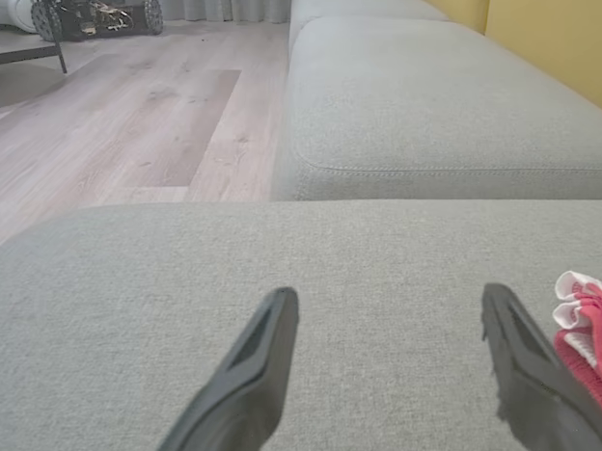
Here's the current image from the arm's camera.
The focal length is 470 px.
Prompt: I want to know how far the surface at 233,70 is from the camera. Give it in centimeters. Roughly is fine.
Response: around 235 centimeters

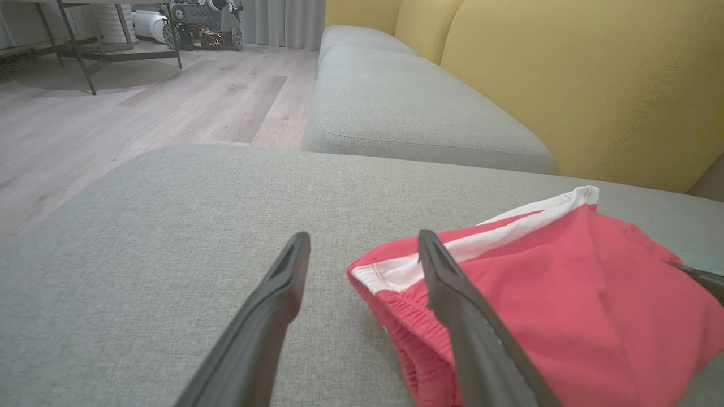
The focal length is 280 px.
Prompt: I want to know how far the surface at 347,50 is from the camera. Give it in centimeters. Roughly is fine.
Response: around 119 centimeters

